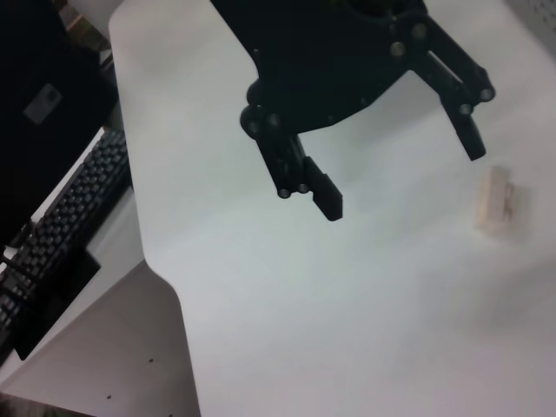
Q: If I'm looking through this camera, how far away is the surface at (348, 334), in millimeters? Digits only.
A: 293
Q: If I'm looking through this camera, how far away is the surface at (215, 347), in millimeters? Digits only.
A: 337
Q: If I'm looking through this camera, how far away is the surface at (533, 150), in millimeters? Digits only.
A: 288
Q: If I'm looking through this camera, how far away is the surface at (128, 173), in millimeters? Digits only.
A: 788
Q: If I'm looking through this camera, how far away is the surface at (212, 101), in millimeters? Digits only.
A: 464
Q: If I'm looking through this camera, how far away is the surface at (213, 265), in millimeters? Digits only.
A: 371
